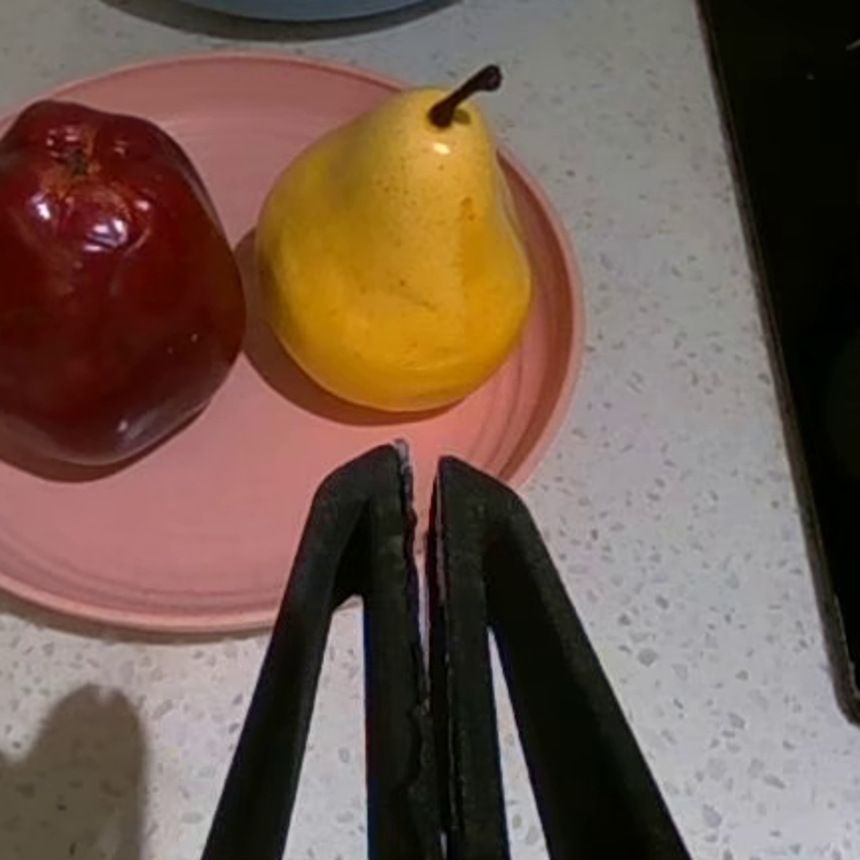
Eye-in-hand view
If the red apple and the yellow pear were swept leftward together in the camera's view, which of the red apple or the yellow pear would be at the back, liable to be bumped from behind?
the yellow pear
Is pulling the red apple to the right in the photo a way to move it away from the yellow pear?
no
